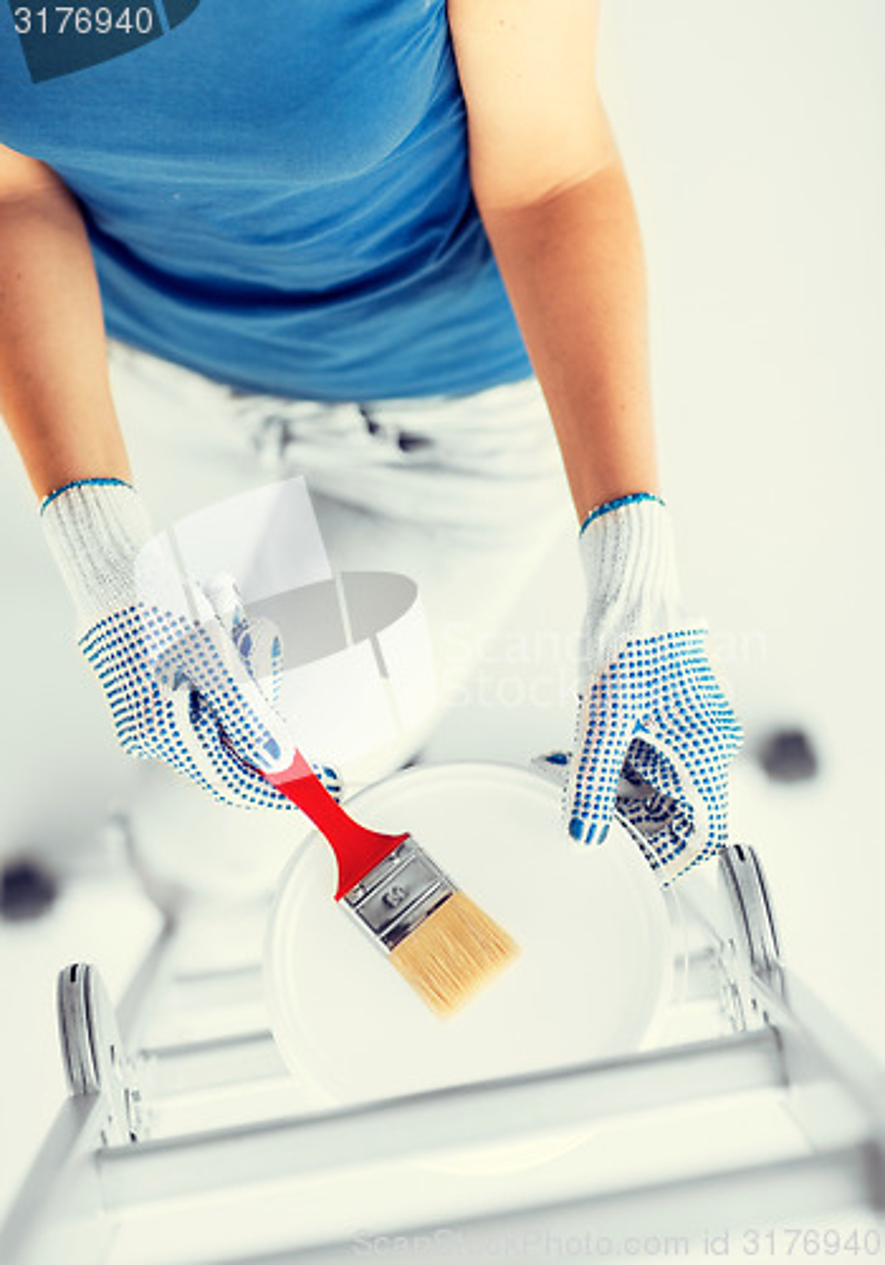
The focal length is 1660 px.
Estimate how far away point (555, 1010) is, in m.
0.785
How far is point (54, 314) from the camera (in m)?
0.964
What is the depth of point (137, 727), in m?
0.931
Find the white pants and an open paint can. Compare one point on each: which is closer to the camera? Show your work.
White pants: pixel (370, 481), depth ≈ 117.7 cm
Open paint can: pixel (519, 1008), depth ≈ 78.6 cm
Compare the depths: 78.6 < 117.7
Closer to the camera: open paint can
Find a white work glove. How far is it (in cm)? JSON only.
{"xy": [646, 697], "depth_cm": 89.3}
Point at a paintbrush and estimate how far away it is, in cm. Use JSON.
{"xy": [403, 899], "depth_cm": 80.8}
